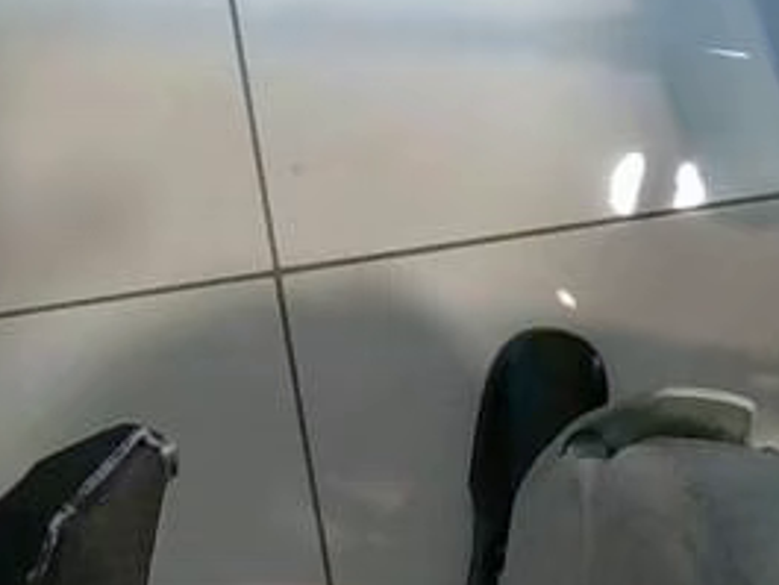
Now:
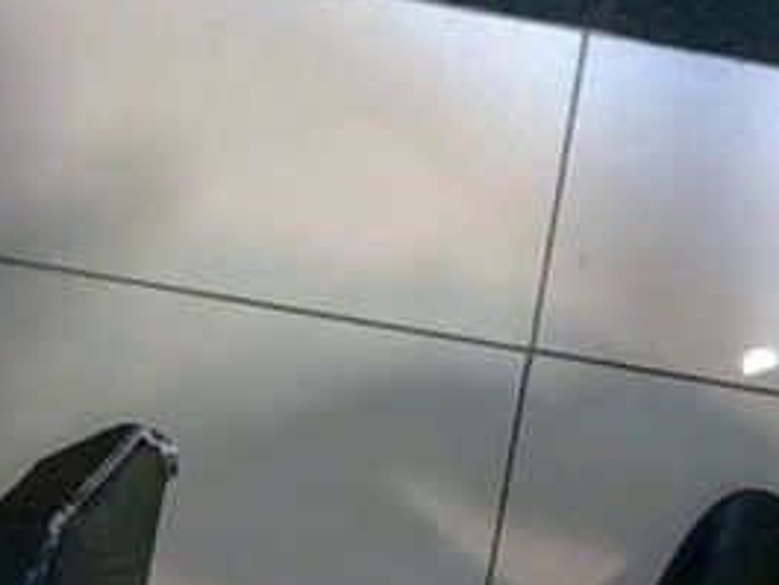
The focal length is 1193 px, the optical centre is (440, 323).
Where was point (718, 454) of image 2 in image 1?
[486, 310]
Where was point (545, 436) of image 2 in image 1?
[322, 349]
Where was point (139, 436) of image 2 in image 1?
on the gripper
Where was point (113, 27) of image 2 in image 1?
out of view
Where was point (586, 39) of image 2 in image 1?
out of view
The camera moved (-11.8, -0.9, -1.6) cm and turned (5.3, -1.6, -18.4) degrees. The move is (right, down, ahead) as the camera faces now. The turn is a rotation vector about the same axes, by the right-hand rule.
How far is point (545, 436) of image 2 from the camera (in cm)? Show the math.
Match in image 1: (322, 349)
Lens distortion: small
Without the rotation = (322, 349) rotated by (-5.3, 1.6, 18.4) degrees = (335, 424)
Disparity in x = 335 − 545 = -210 px
Pixels from centre = 335 − 440 = -105 px
Depth = (focal length × move right − pixels from centre × move ahead) ÷ disparity = (1193 × (-11.8) − (-105) × (-1.6)) ÷ (-210) = (-14077.4 − 168) ÷ (-210) = -14245.4 ÷ (-210) = 67.8 cm
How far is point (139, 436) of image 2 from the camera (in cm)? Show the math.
Match in image 1: it moves with the camera, so can't triangulate
Estimated depth ≈ 10.6 cm
